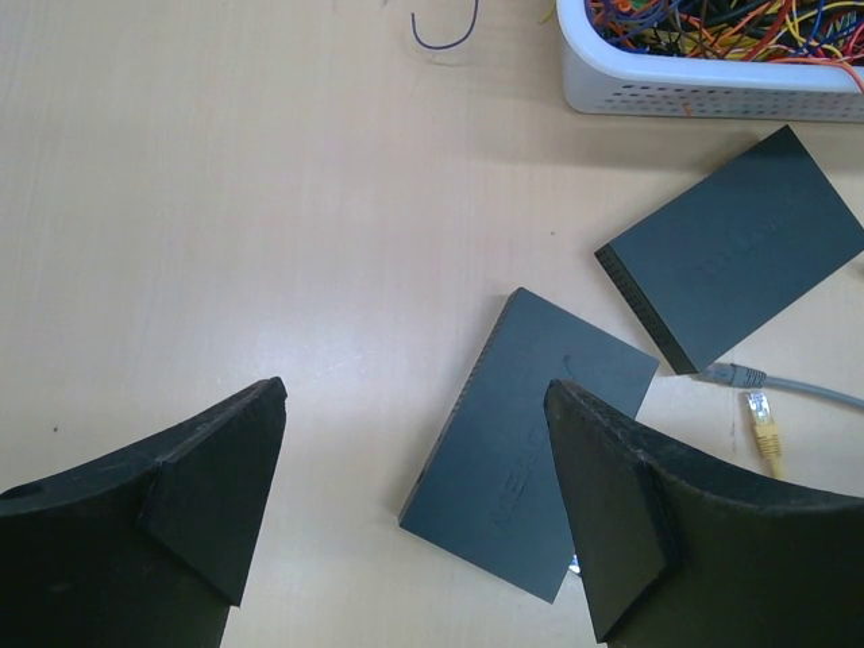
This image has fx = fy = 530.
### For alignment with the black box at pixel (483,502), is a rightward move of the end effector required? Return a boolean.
true

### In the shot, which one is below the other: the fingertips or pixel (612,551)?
Pixel (612,551) appears below the fingertips in the shot.

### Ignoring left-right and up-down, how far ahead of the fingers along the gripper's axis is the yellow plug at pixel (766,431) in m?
Estimated 0.082 m.

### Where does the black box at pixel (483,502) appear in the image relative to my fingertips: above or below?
In the image, the black box at pixel (483,502) is below the fingertips.

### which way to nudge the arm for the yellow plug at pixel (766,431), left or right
Looks like right.

